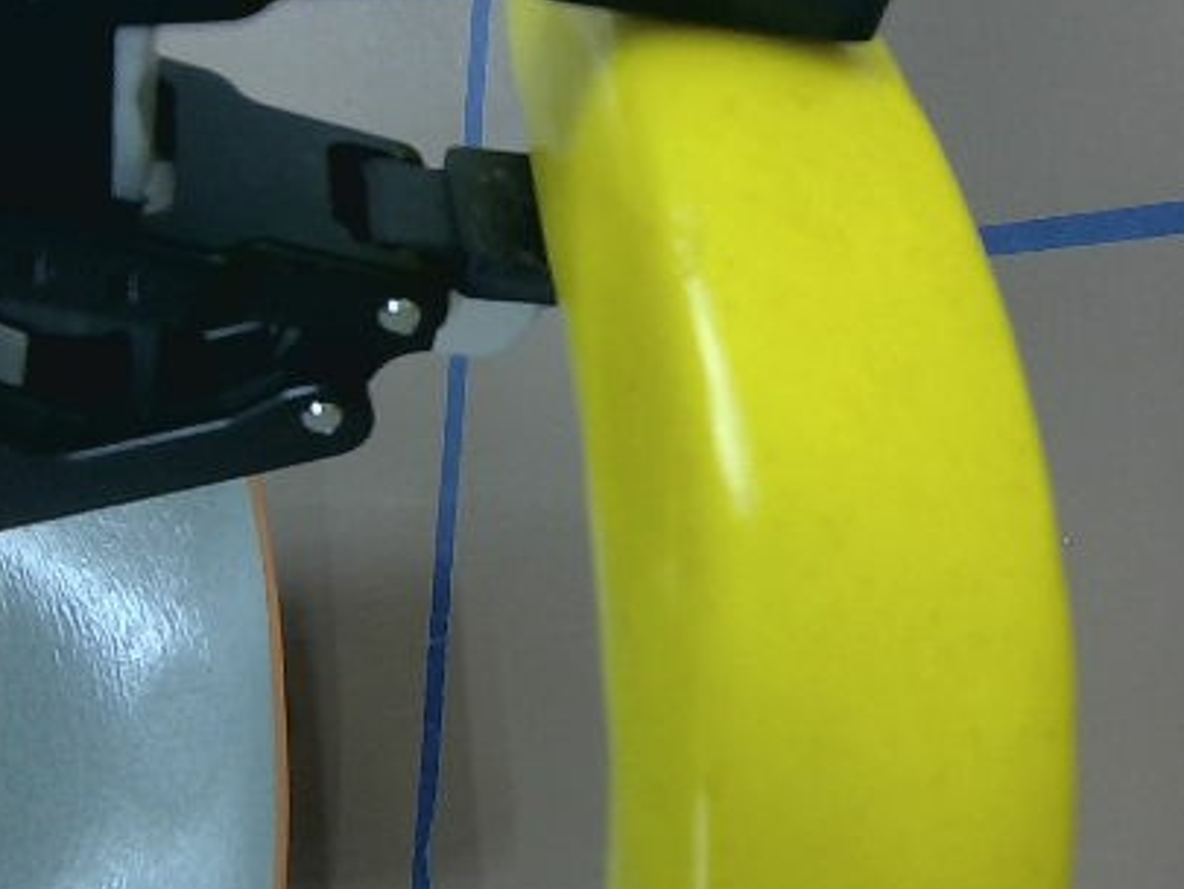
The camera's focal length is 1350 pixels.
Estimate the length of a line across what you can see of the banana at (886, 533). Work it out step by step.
Real size ≈ 4.9 cm
Edge pixels: (595, 554), (1053, 521)
Apparent size = sqrt((1053 - 595)^2 + (554 - 521)^2) = 459 px
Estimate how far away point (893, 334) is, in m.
0.143
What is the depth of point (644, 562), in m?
0.142
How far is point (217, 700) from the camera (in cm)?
54.0
